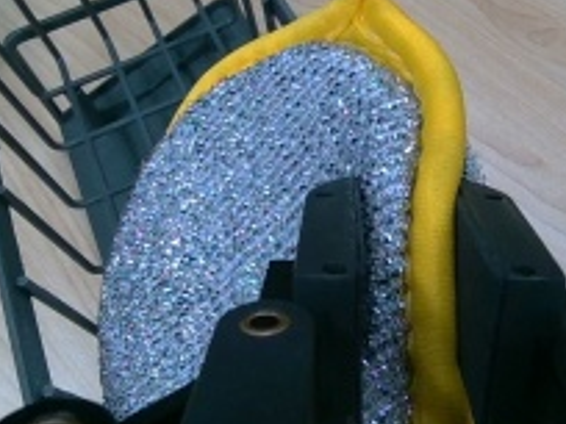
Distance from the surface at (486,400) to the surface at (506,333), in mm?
11 mm.
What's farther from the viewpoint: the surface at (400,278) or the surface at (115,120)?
The surface at (115,120).
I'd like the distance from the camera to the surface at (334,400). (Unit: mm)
79 mm.
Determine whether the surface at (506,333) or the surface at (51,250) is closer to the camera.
The surface at (506,333).
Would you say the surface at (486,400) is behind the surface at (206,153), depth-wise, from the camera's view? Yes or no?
No.
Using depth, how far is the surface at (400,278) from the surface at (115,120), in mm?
201 mm.
